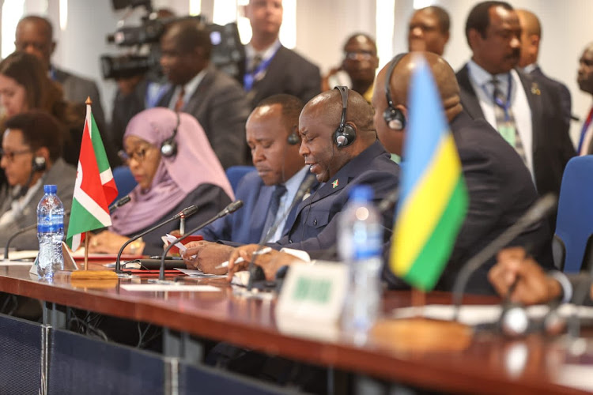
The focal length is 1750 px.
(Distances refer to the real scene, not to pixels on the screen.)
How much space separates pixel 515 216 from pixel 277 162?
2515 mm

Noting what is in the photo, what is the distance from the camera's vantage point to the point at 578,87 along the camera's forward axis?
33.1 ft

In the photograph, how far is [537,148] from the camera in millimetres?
8633

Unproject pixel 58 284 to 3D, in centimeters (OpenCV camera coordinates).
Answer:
(-67, 25, 493)

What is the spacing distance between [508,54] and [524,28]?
932 mm

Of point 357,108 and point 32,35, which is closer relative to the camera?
point 357,108

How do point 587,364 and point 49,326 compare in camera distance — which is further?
point 49,326

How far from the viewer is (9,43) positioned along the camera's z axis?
48.4ft

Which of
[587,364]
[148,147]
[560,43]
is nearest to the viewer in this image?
[587,364]

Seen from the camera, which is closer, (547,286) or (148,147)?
(547,286)

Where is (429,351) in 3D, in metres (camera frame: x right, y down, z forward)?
(0.21, 0.24, 2.78)

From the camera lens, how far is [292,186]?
23.5 ft

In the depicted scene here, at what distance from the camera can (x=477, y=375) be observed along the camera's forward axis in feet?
8.06

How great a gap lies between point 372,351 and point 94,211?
2.96 m

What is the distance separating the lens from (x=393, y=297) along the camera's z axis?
4223 mm

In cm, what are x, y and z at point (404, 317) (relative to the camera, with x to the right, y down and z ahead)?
(21, 24, 346)

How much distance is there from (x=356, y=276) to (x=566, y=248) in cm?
261

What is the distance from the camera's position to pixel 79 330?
5305mm

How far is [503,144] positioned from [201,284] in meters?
0.94

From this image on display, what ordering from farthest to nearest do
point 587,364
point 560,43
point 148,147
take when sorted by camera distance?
point 560,43, point 148,147, point 587,364

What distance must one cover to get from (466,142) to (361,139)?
4.84ft

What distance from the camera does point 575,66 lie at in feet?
34.2

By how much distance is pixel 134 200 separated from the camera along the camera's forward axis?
892 cm
